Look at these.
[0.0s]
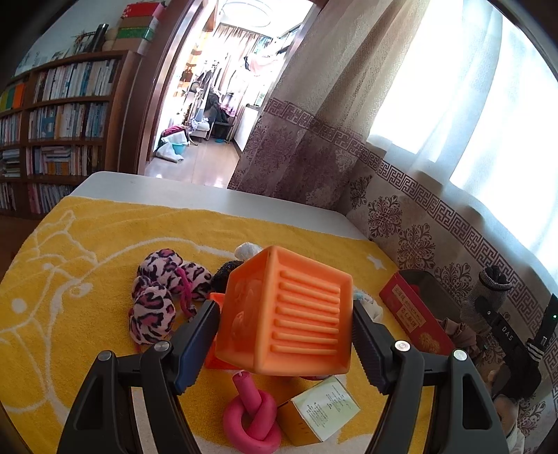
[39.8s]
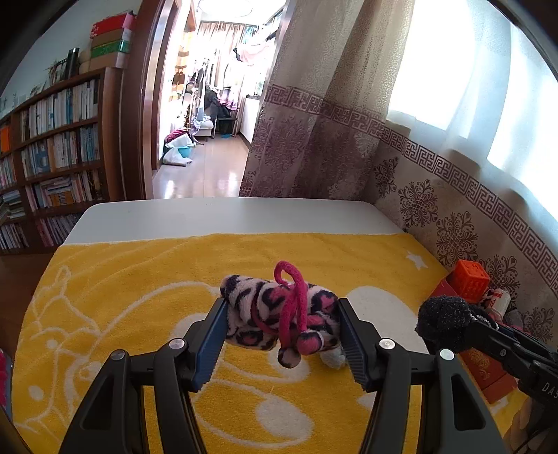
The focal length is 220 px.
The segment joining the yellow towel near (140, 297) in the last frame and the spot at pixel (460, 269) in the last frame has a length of 466 mm.
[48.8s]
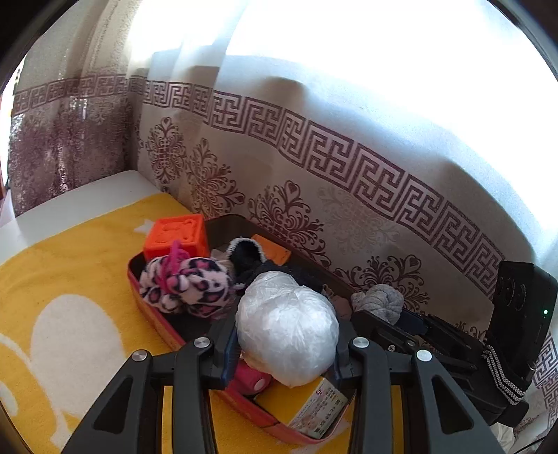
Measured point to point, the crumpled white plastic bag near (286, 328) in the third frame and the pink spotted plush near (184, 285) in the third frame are 87 mm apart.
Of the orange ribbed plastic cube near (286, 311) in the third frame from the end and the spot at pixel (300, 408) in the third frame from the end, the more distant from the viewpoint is the spot at pixel (300, 408) in the third frame from the end.
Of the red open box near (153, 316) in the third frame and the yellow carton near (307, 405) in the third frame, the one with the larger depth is the red open box.
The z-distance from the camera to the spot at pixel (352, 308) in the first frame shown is 103 mm.
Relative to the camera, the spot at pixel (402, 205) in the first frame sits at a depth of 527 mm.
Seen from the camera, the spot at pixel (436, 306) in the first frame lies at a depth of 404 mm.
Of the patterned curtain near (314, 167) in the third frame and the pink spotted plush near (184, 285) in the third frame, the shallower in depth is the pink spotted plush.
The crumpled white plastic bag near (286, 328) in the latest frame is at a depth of 71 mm.
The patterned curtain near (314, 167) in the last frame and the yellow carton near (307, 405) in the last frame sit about 206 mm from each other.
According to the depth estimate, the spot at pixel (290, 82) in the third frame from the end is 440 mm from the camera.
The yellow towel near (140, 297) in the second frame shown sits 213 mm from the camera.
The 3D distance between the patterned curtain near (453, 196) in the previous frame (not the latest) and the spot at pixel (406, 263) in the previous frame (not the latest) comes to 207 mm.
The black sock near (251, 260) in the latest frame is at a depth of 168 mm.
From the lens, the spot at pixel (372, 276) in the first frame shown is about 431 mm away.
